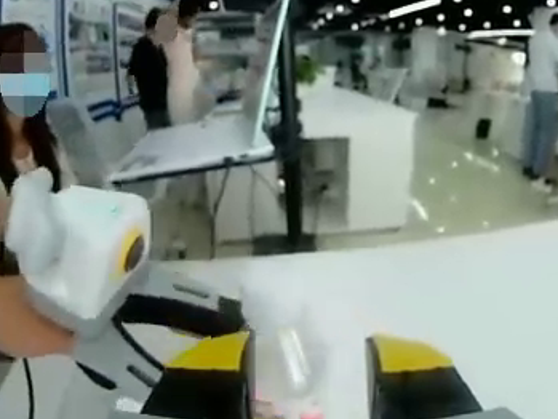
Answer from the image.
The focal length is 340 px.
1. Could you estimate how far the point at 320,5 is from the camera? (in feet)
13.3 feet
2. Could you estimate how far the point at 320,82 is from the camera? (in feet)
9.6 feet
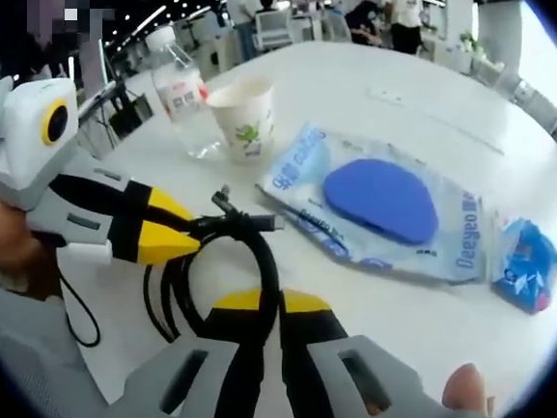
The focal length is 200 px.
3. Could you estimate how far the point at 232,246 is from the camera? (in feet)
0.6 feet
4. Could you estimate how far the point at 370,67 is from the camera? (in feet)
1.4 feet
